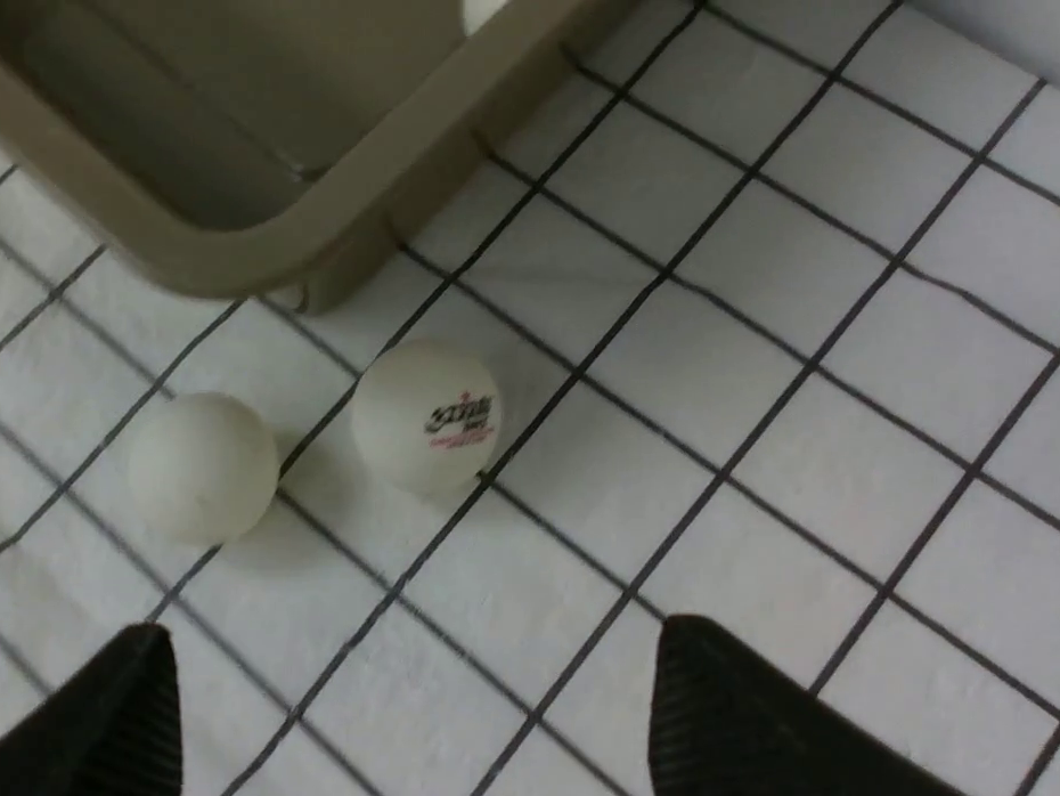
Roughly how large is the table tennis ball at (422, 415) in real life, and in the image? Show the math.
Real size ≈ 3.8 cm
Opposite edges: (357, 390), (495, 445)
Apparent size = √((495 - 357)² + (445 - 390)²) = 149 px
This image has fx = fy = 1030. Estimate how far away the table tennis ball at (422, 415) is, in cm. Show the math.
Depth = focal length × real size / apparent size = 1030 × 3.8 / 149 = 26.3 cm
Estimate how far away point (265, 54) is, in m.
0.343
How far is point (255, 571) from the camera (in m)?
0.285
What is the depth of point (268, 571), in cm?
28.4
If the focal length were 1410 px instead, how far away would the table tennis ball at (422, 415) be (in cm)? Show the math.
Depth = focal length × real size / apparent size = 1410 × 3.8 / 149 = 36.0 cm
